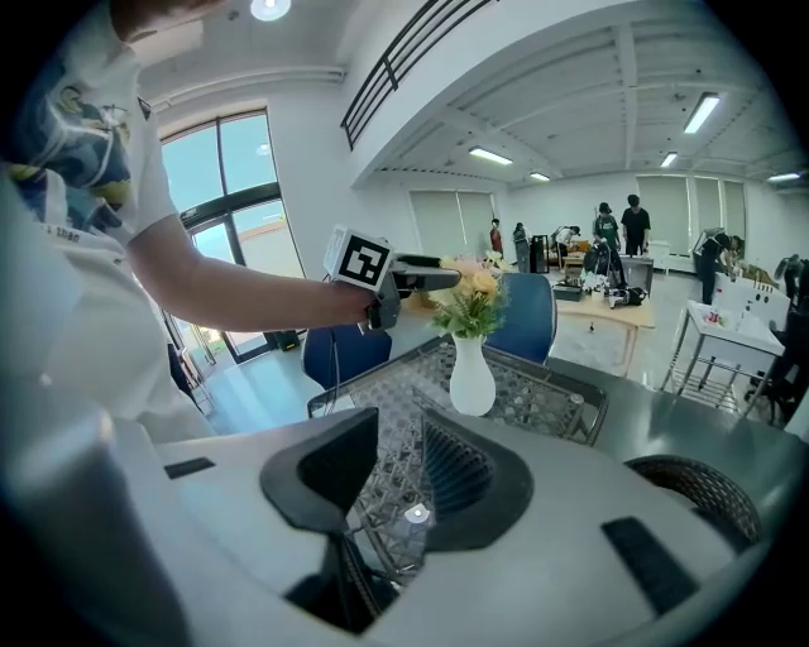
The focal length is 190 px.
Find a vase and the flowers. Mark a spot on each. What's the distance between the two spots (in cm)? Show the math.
Vase: pixel (472, 379), depth ≈ 36.9 cm
Flowers: pixel (469, 297), depth ≈ 30.0 cm
Offset in the image plane ≈ 16.3 cm
Depth offset = 36.9 - 30.0 = 6.9 cm
Straight-line distance = √(offset in the image plane² + depth offset²) = √(16.3² + 6.9²) = 17.7 cm
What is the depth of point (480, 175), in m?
4.303
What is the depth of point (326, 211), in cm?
293.5
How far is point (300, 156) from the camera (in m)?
2.463
